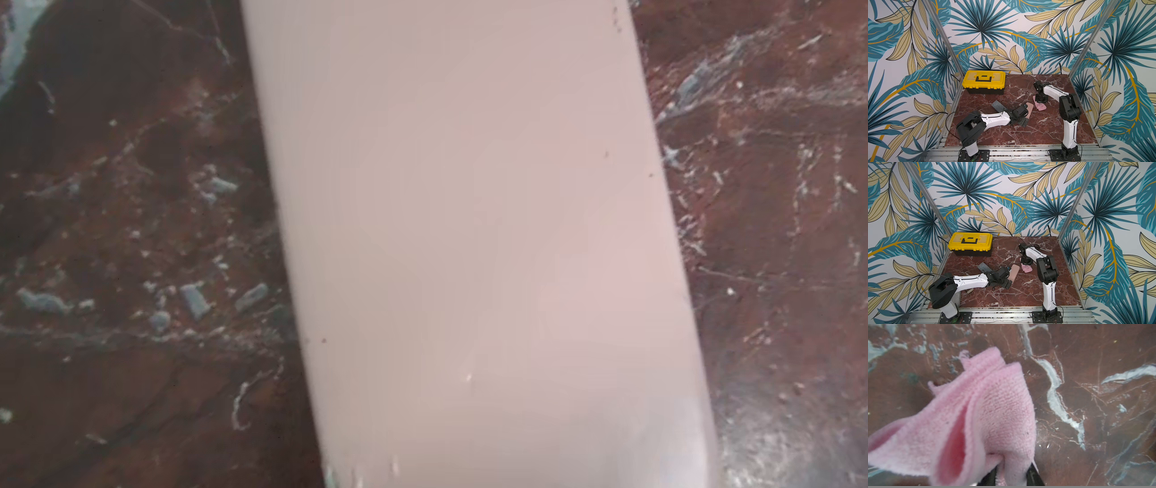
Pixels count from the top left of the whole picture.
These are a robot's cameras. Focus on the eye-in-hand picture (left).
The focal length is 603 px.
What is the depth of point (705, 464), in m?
0.100
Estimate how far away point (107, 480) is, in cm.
12.6
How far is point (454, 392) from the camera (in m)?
0.100
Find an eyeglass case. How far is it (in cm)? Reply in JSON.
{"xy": [461, 186], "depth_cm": 10.3}
